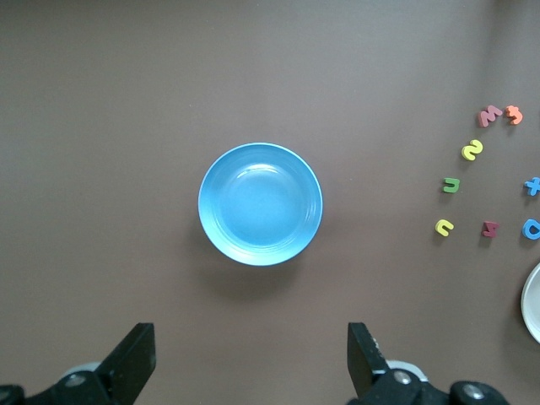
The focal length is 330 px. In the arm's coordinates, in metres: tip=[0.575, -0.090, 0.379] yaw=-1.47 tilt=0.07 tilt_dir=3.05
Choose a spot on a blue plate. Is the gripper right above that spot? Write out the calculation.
Blue plate: at (260, 204)
Going straight down, the gripper lands at: (269, 207)
Error right in the picture ≈ -0.016 m
Error up in the picture ≈ 0.006 m
Picture right, in the arm's axes = (cos(yaw), sin(yaw)) = (cos(-1.47), sin(-1.47)) = (0.101, -0.995)
Picture up, in the arm's axes = (-sin(yaw), cos(yaw)) = (0.995, 0.101)
Move = error right · picture right + error up · picture up = -0.016 · (0.101, -0.995) + 0.006 · (0.995, 0.101) = (0.004, 0.017) m
Goal = tip + move = (0.575, -0.090) + (0.004, 0.017) = (0.579, -0.073) m
Distance to move = √(0.004² + 0.017²) = 0.017 m
Lined up (within 0.02 m)? 0.017 < 0.02, so yes
